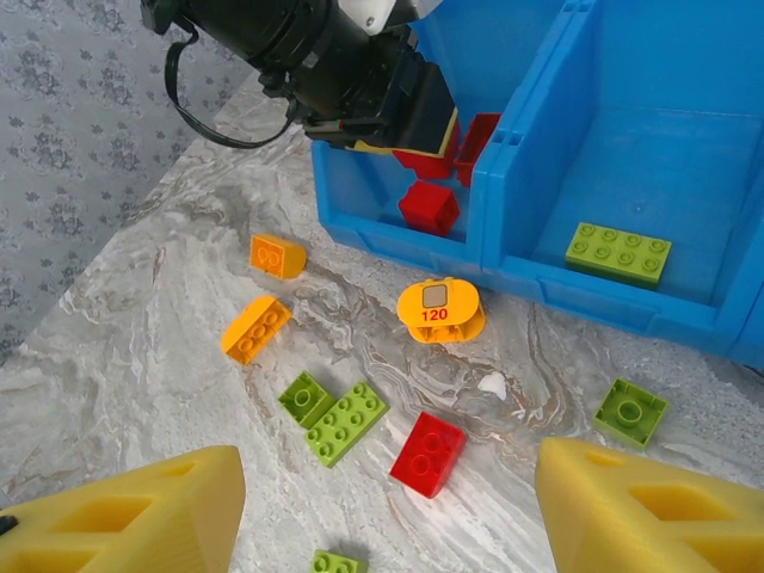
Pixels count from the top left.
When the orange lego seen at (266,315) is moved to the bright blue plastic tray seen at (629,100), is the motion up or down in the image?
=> up
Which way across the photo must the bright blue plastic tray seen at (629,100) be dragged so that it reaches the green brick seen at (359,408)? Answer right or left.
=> left
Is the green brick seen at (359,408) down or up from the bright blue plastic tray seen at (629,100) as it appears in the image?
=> down
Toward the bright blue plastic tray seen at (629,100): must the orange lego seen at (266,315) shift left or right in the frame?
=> right
